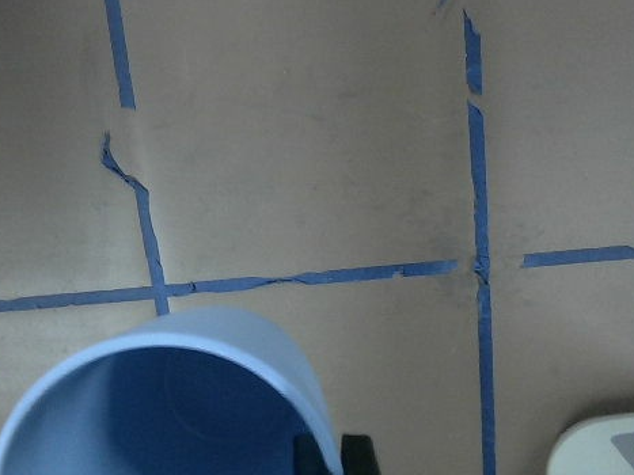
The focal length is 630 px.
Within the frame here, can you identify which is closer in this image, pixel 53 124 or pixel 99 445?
pixel 99 445

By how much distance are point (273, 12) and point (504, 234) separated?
21.9cm

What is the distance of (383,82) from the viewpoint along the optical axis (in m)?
0.424

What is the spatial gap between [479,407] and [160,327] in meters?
0.366

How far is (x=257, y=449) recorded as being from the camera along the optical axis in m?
0.234

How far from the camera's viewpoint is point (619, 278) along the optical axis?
0.452 metres

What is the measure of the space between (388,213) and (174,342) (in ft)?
1.015

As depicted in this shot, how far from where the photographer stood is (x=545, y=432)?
480mm

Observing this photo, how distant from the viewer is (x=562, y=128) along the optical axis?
1.408ft

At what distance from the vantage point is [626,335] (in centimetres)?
46.1

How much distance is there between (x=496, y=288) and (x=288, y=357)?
0.923 ft

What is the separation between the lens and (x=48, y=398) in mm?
159

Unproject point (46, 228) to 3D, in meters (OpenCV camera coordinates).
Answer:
(-0.198, -0.006, 0.453)

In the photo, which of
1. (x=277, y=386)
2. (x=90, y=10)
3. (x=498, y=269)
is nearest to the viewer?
(x=277, y=386)

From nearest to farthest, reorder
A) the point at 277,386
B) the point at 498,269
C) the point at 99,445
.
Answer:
the point at 277,386
the point at 99,445
the point at 498,269

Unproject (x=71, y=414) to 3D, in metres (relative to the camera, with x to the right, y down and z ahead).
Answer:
(-0.071, 0.051, 0.179)

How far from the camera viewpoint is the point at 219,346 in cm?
15.2

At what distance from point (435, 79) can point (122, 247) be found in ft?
0.821

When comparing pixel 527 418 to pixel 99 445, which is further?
pixel 527 418

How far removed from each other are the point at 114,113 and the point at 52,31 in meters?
0.067

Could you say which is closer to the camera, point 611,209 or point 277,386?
point 277,386

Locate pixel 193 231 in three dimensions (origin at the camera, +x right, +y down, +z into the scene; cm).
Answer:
(-8.9, -0.4, 45.1)

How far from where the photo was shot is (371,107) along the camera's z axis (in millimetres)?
428
